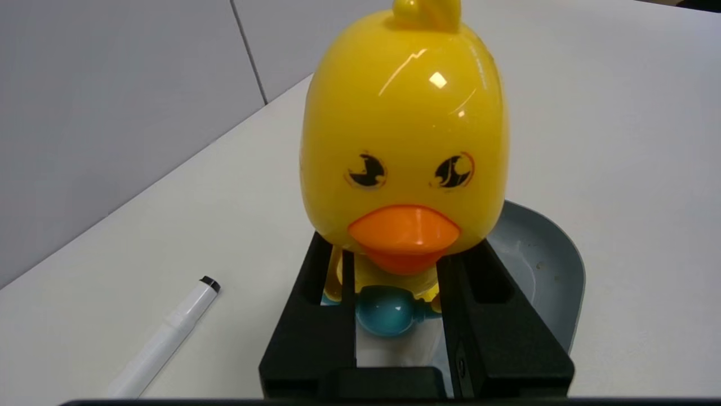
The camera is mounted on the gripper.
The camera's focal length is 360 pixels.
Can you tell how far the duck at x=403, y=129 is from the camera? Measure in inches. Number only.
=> 2.9
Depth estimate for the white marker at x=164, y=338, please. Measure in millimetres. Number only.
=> 220
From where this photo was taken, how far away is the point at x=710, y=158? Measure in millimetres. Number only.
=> 279
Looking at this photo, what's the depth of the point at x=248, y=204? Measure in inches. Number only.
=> 11.9
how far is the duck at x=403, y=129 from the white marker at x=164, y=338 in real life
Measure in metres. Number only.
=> 0.217
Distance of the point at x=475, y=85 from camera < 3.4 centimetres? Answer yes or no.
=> No
